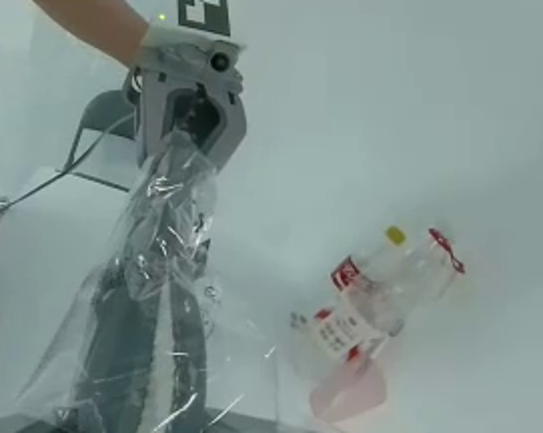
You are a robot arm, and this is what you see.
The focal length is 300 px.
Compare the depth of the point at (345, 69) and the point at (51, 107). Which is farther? The point at (51, 107)
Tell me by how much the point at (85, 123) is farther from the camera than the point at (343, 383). 0.653 metres
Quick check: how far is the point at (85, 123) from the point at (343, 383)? 1.273 metres
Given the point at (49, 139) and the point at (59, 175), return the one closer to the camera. The point at (59, 175)
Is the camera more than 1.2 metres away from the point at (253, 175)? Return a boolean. False
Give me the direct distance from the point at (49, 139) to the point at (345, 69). 1.250 metres
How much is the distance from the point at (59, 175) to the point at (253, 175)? 0.514 metres
